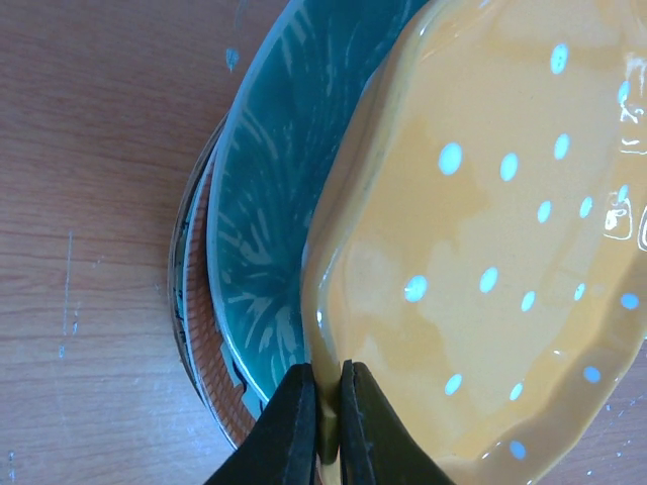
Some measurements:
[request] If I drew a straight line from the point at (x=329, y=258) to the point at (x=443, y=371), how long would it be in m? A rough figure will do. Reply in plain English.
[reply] Around 0.08 m, point to point.
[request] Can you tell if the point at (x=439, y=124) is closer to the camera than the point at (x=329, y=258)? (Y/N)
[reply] N.
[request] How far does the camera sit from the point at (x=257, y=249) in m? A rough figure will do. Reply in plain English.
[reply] 0.12 m, roughly.
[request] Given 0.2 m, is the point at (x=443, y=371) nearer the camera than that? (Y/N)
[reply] Y.
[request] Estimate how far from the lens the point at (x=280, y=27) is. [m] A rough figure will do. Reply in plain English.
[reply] Close to 0.10 m.
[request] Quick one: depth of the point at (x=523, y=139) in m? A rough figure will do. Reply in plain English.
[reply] Somewhere near 0.13 m.
